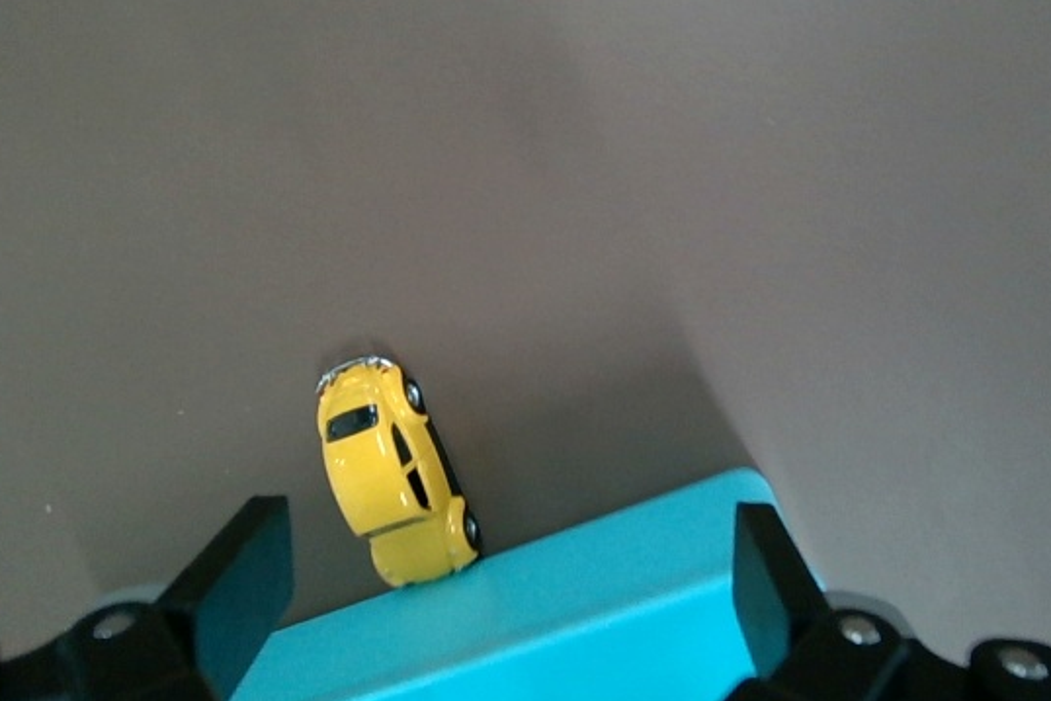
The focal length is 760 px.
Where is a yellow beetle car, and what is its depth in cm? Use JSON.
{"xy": [389, 469], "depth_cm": 32.5}
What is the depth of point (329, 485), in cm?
37.0
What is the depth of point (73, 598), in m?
0.39
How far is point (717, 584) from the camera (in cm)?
25.1
